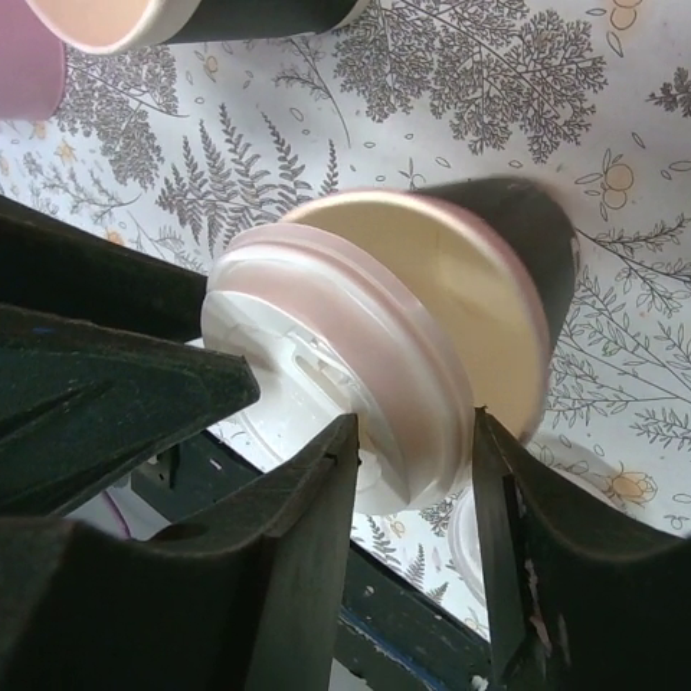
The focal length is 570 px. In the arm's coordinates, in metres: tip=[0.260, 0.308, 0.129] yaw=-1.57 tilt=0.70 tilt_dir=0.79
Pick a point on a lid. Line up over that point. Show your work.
Lid: at (334, 337)
Where the gripper would land: (414, 424)
Gap right in the image ≈ -0.010 m
Gap up in the image ≈ 0.028 m
Image right, in the arm's axes = (cos(yaw), sin(yaw)) = (cos(-1.57), sin(-1.57)) = (0.001, -1.000)
Image up, in the arm's axes = (-sin(yaw), cos(yaw)) = (1.000, 0.001)
Move = gap right * image right + gap up * image up = -0.010 * (0.001, -1.000) + 0.028 * (1.000, 0.001) = (0.028, 0.010) m
Goal = tip + move = (0.260, 0.308) + (0.028, 0.010) = (0.288, 0.318) m
Length of the move = sqrt(0.028^2 + 0.010^2) = 0.030 m
Lined up before moving (within 0.02 m)? 0.030 >= 0.02, so no
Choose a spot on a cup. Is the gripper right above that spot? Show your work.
Cup: at (100, 28)
Where the gripper would land: (414, 424)
Gap right in the image ≈ -0.114 m
Gap up in the image ≈ 0.100 m
Image right, in the arm's axes = (cos(yaw), sin(yaw)) = (cos(-1.57), sin(-1.57)) = (0.001, -1.000)
Image up, in the arm's axes = (-sin(yaw), cos(yaw)) = (1.000, 0.001)
Move = gap right * image right + gap up * image up = -0.114 * (0.001, -1.000) + 0.100 * (1.000, 0.001) = (0.100, 0.114) m
Goal = tip + move = (0.260, 0.308) + (0.100, 0.114) = (0.360, 0.422) m
Length of the move = sqrt(0.100^2 + 0.114^2) = 0.152 m
Lined up (within 0.02 m)? 0.152 >= 0.02, so no
